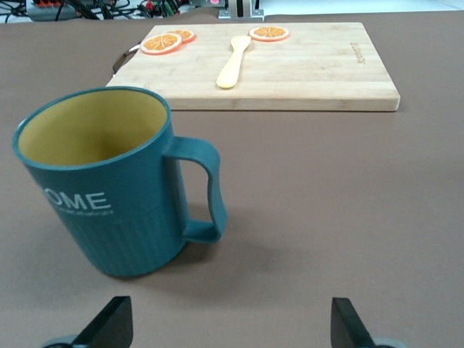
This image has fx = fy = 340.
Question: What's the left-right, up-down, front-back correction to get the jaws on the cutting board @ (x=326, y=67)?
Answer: Travel 9.9 cm right, 18.7 cm up and 26.1 cm forward.

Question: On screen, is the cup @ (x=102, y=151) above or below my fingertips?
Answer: The cup @ (x=102, y=151) appears above the fingertips in the picture.

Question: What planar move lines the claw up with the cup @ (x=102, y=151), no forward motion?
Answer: It needs 9.5 cm left and 8.2 cm up.

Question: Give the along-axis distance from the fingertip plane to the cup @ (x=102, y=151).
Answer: Around 8.0 cm forward.

